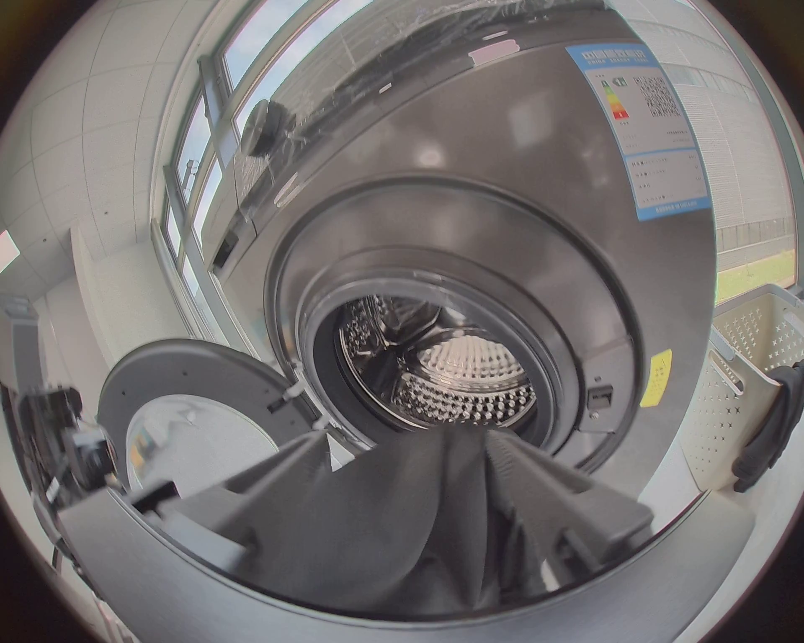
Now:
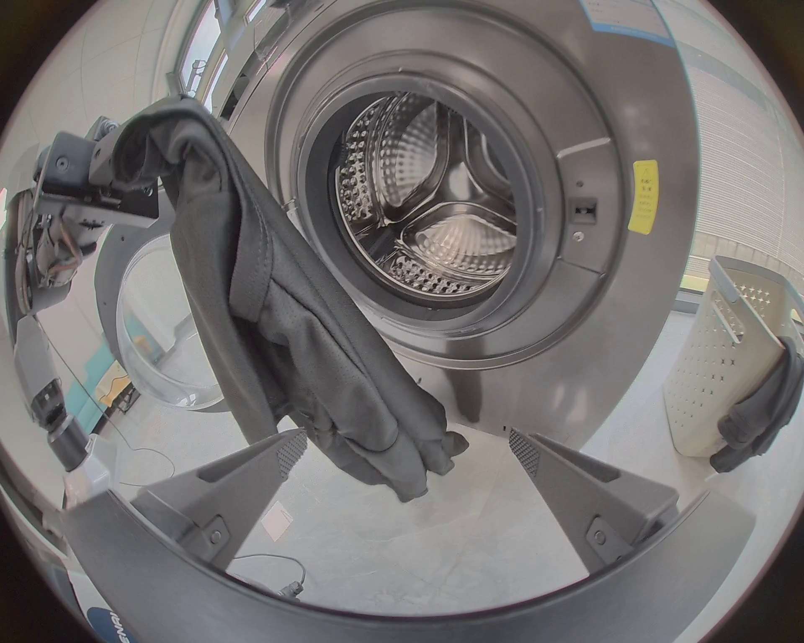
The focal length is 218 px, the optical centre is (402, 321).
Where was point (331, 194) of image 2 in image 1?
[338, 349]
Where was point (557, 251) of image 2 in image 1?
[574, 425]
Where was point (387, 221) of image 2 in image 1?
[388, 343]
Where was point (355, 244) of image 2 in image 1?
[366, 391]
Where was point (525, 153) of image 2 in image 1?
[547, 361]
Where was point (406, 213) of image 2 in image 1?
[406, 335]
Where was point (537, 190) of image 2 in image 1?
[558, 388]
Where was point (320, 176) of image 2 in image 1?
[327, 341]
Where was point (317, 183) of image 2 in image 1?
[324, 349]
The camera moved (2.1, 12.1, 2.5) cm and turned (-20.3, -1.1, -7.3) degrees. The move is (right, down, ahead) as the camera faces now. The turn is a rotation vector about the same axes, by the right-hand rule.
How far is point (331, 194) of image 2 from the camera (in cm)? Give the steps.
In image 1: (338, 349)
Lens distortion: too large to triangulate
Depth ≈ 32.3 cm
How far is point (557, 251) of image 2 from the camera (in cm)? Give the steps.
In image 1: (574, 425)
Lens distortion: too large to triangulate
Depth ≈ 16.4 cm
